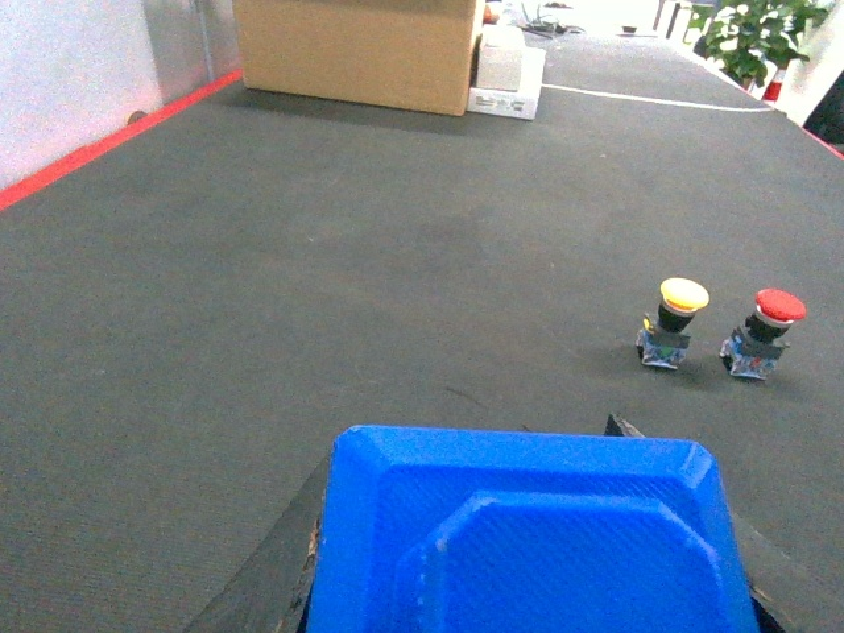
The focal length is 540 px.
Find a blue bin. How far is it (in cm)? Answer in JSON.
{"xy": [458, 530], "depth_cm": 5.6}
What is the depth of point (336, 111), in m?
1.017
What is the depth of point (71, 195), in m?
0.671
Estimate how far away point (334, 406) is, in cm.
42.4
